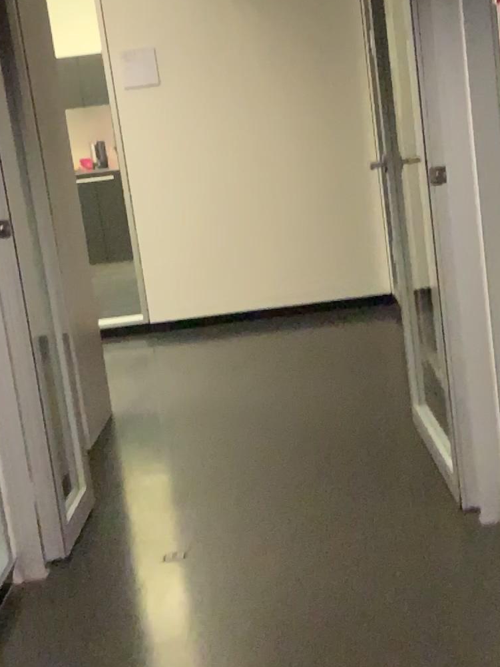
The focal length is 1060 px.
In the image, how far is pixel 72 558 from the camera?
3.39m

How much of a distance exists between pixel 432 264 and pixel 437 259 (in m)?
0.06

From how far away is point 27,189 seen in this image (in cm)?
366

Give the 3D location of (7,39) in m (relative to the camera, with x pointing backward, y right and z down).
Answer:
(-3.41, -0.78, -0.95)

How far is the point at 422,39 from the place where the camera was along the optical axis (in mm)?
3047

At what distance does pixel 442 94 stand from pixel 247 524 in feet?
4.88

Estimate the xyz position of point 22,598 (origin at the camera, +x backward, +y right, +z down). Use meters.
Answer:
(-3.16, -0.66, 0.76)

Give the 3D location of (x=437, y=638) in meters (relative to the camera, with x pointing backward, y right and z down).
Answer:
(-2.64, 0.46, 0.75)

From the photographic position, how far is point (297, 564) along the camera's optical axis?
3142 mm

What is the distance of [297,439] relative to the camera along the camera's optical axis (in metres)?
4.24

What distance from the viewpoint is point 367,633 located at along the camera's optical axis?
270 cm

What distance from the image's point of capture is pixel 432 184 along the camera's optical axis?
3.17 metres

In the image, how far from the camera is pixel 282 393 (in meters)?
4.86

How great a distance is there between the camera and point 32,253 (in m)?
3.58
